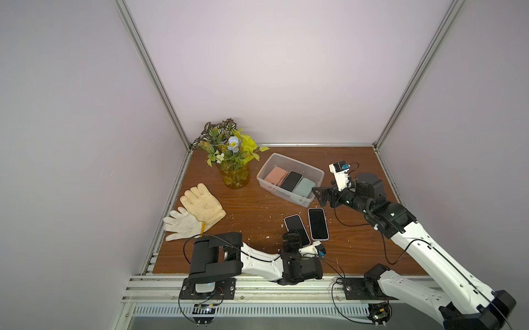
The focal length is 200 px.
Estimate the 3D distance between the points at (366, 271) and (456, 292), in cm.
31.4
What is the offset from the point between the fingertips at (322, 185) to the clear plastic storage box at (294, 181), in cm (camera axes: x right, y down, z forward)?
-6.4, 1.7, 31.8
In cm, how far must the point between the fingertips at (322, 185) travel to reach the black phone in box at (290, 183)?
32.9
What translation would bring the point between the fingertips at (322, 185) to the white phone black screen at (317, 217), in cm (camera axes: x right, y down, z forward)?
2.6, 17.2, 18.8
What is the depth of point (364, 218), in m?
0.528
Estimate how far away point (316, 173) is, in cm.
99.5
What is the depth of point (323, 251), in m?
0.715
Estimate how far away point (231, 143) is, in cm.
88.7
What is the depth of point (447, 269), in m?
0.415
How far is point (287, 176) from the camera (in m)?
1.075
